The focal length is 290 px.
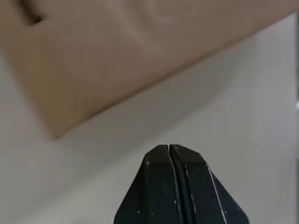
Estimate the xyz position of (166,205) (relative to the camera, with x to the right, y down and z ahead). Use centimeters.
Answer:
(0.4, 2.2, 6.3)

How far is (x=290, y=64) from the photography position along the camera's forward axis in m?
0.194

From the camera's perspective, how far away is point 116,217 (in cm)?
6.4

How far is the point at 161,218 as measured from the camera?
60 mm

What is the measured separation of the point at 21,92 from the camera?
4.72 inches

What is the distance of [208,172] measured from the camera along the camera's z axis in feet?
0.241

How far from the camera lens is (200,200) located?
6.4cm

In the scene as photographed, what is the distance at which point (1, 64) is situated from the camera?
118mm

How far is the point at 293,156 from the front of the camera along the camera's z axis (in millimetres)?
185

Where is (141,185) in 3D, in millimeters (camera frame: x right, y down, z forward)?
(-2, 19, 72)

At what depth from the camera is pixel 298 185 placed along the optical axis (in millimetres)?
184

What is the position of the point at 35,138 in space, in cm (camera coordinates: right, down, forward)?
(-4.9, 1.2, 12.0)
